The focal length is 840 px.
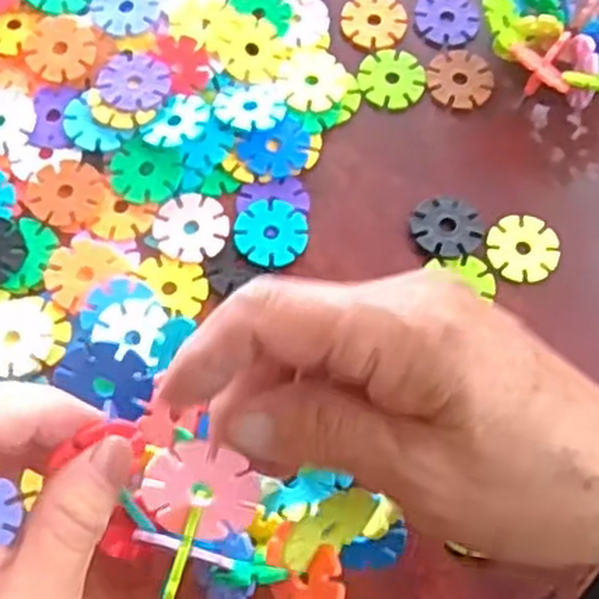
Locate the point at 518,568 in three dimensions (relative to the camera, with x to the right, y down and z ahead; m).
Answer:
(0.083, 0.102, 0.315)

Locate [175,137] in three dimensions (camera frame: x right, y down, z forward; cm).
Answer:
(-5.4, -7.0, 36.6)

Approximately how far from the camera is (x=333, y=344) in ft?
0.65

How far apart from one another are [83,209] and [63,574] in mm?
184

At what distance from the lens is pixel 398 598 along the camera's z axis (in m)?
0.31

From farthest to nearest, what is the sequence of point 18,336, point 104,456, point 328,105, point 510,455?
point 328,105, point 18,336, point 104,456, point 510,455

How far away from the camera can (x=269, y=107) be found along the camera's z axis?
379 mm

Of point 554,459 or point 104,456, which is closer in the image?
point 554,459

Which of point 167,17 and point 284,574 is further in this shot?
point 167,17

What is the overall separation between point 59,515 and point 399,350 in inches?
4.20

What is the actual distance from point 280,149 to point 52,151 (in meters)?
0.10

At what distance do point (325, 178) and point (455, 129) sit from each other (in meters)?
0.07

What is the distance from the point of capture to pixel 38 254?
0.36 m

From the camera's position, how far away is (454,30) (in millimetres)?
405

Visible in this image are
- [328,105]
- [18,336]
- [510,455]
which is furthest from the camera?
[328,105]

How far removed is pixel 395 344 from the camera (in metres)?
0.19

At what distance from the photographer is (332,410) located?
0.680ft

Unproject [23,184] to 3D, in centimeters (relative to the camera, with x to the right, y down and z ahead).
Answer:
(-12.0, -5.0, 36.9)

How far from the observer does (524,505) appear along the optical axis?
18.8cm

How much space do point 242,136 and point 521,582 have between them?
0.22 m

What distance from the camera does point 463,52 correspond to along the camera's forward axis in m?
0.40

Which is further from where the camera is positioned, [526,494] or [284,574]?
[284,574]

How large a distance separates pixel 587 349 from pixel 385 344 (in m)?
0.19
